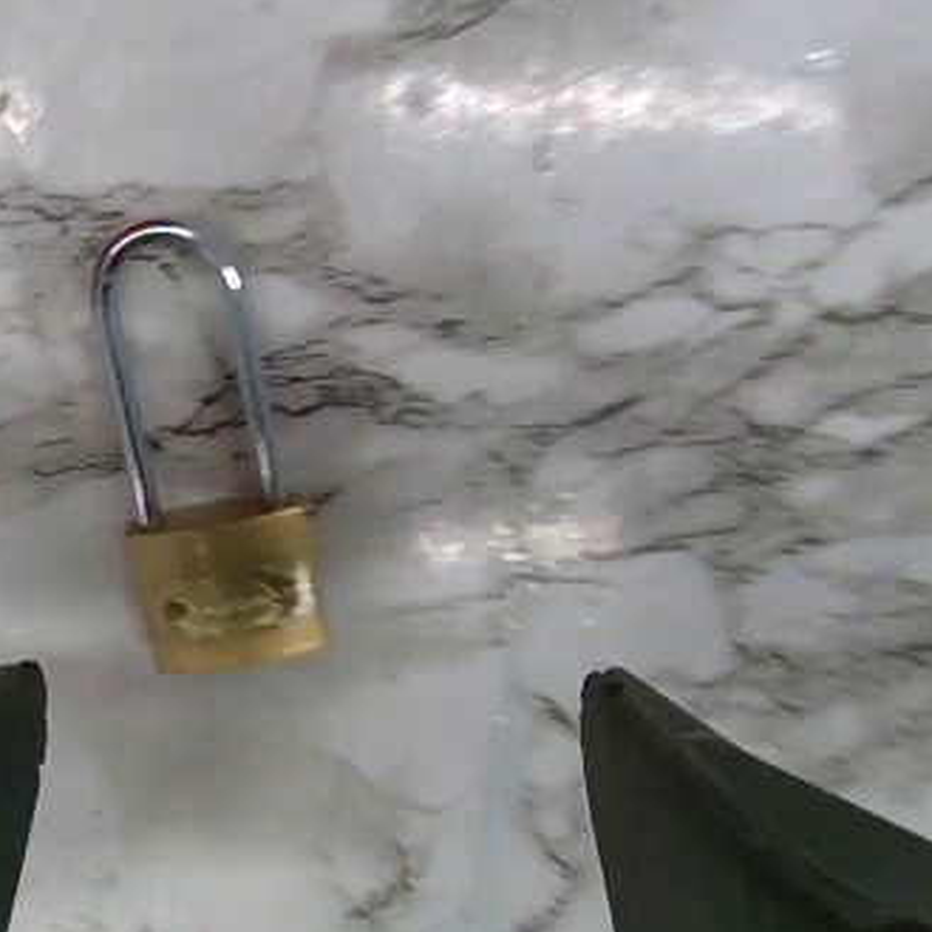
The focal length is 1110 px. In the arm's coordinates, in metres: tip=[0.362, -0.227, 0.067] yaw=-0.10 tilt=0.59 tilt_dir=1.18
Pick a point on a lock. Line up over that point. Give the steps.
Lock: at (216, 582)
Going straight down, the gripper lands at: (276, 594)
Gap right in the image ≈ -0.010 m
Gap up in the image ≈ 0.003 m
Image right, in the arm's axes = (cos(yaw), sin(yaw)) = (cos(-0.10), sin(-0.10)) = (0.995, -0.100)
Image up, in the arm's axes = (-sin(yaw), cos(yaw)) = (0.100, 0.995)
Move = gap right × image right + gap up × image up = -0.010 × (0.995, -0.100) + 0.003 × (0.100, 0.995) = (-0.010, 0.004) m
Target = tip + move = (0.362, -0.227) + (-0.010, 0.004) = (0.352, -0.223) m
Distance to move = √((-0.010)² + 0.004²) = 0.011 m
Lined up before moving (within 0.02 m)? 0.011 < 0.02, so yes
